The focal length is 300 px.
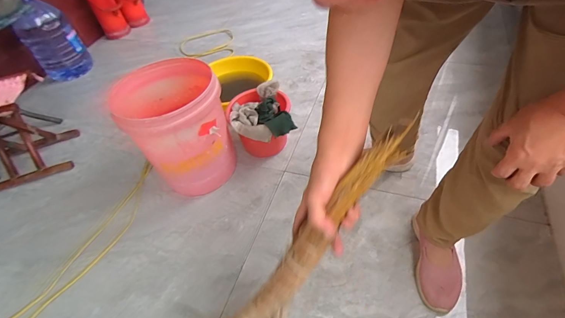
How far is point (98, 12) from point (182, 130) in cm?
165.1

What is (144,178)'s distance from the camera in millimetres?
1106

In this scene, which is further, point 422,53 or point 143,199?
point 143,199

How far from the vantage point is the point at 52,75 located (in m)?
1.573

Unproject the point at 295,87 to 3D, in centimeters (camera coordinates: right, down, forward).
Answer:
(6.2, -35.2, 148.1)

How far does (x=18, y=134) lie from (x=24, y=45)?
611mm

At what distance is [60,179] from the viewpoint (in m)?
1.169

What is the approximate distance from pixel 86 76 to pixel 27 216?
1003mm

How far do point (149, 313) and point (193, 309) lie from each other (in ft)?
0.377

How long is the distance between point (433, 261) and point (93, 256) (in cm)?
97.5

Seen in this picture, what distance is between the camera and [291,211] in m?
0.971

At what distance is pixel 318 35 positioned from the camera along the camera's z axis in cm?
181.7

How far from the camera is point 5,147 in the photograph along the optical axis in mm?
1135

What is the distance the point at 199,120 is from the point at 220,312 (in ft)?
1.689

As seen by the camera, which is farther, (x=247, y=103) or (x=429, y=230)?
(x=247, y=103)

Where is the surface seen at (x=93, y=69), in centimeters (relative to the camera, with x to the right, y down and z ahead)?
(-109.5, -51.7, 176.1)

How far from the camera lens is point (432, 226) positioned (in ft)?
2.436

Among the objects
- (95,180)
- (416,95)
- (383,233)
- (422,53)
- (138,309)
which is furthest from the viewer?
(95,180)

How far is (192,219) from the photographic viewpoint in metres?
0.999

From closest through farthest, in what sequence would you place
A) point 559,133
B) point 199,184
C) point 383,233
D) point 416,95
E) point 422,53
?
point 559,133 → point 422,53 → point 416,95 → point 383,233 → point 199,184

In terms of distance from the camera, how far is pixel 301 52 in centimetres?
170.6

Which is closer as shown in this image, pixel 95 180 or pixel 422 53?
pixel 422 53

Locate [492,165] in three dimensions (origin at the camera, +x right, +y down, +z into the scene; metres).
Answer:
(0.365, 0.011, 0.521)
